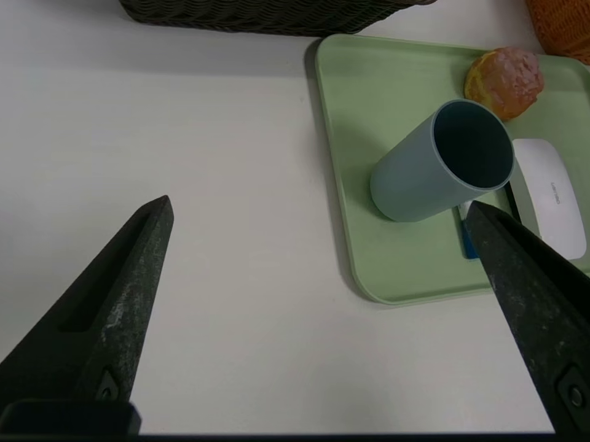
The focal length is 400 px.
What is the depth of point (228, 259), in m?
0.314
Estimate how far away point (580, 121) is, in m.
0.480
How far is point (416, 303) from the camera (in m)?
0.345
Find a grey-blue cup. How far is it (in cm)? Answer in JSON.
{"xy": [437, 172], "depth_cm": 27.5}
